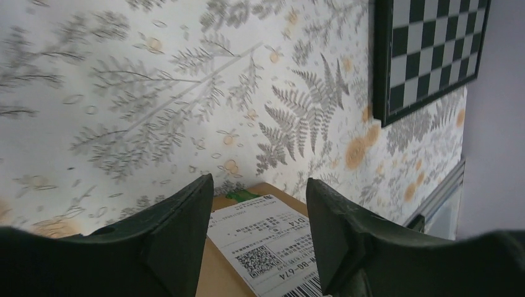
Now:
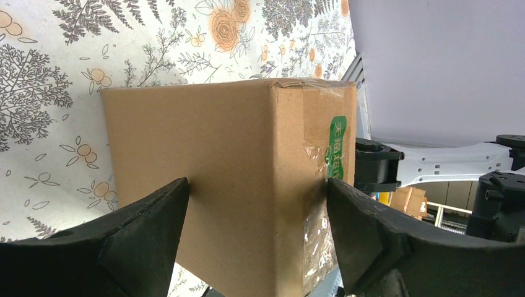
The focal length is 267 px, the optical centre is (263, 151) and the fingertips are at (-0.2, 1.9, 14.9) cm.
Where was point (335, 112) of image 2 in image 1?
out of view
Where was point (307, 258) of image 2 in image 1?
out of view
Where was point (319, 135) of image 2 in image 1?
out of view
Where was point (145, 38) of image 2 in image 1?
[301, 165]
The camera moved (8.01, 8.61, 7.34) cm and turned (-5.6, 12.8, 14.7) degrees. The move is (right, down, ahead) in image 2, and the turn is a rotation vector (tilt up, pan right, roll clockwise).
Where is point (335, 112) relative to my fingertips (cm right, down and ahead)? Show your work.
Same point in image 1: out of view, so can't triangulate
Depth by eye ≈ 14.7 cm
Right of the camera = (x − centre x) × depth / focal length = (335 − 263) × 14.7 / 267 = 4.0 cm
Down from the camera = (y − centre y) × depth / focal length = (112 − 151) × 14.7 / 267 = -2.1 cm
Offset = (right, down, depth) − fingertips = (4.0, -2.1, 14.7) − (-0.2, 1.9, 14.9) = (4.2, -4.0, -0.2) cm
If I closed now, would that point be between the fingertips? no
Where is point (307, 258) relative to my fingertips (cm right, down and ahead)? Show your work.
Same point in image 1: out of view, so can't triangulate
Depth by eye ≈ 13.9 cm
Right of the camera = (x − centre x) × depth / focal length = (307 − 263) × 13.9 / 267 = 2.3 cm
Down from the camera = (y − centre y) × depth / focal length = (258 − 151) × 13.9 / 267 = 5.6 cm
Offset = (right, down, depth) − fingertips = (2.3, 5.6, 13.9) − (-0.2, 1.9, 14.9) = (2.5, 3.7, -1.0) cm
If I closed now, would that point be between the fingertips? maybe
